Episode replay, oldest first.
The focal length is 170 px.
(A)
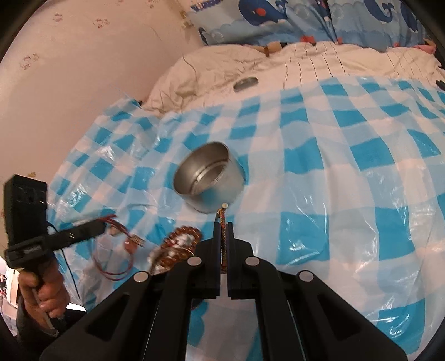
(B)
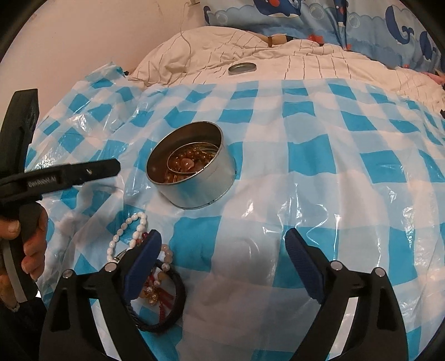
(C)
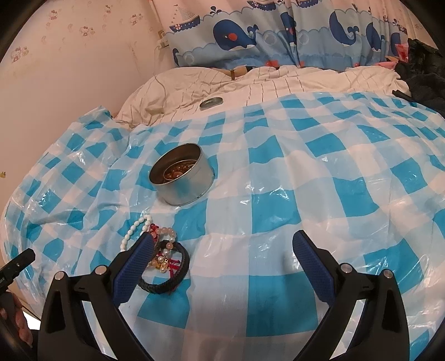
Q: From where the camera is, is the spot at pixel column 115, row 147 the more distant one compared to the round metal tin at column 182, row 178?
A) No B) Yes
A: B) Yes
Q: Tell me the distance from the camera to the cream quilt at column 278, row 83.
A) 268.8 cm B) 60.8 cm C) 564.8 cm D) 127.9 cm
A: B) 60.8 cm
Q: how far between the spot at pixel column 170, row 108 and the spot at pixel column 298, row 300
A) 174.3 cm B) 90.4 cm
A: B) 90.4 cm
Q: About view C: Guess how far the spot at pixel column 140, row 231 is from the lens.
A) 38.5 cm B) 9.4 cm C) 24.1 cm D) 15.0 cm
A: C) 24.1 cm
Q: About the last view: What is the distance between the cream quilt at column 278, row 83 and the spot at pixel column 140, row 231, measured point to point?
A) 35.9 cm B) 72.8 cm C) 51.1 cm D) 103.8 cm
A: B) 72.8 cm
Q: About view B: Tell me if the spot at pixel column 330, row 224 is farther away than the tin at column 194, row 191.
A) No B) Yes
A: A) No
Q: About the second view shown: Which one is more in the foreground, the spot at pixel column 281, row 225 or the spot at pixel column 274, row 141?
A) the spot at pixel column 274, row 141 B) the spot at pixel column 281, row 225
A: B) the spot at pixel column 281, row 225
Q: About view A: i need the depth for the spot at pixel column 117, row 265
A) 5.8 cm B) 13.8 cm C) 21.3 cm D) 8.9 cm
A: C) 21.3 cm
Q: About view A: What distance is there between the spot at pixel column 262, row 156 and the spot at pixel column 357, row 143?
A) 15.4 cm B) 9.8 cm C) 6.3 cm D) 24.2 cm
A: A) 15.4 cm
